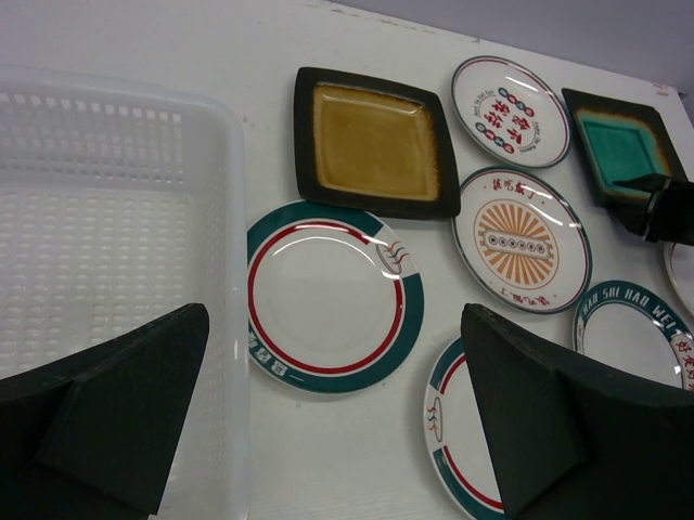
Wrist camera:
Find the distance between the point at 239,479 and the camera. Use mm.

Around 258 millimeters.

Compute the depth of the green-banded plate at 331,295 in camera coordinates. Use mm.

Around 425 millimeters.

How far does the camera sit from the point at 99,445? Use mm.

Around 86 millimeters.

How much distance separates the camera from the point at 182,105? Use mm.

Around 335 millimeters.

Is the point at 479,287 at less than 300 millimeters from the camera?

No.

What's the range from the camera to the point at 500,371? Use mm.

Around 113 millimeters.

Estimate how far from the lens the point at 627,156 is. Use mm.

Around 646 millimeters.

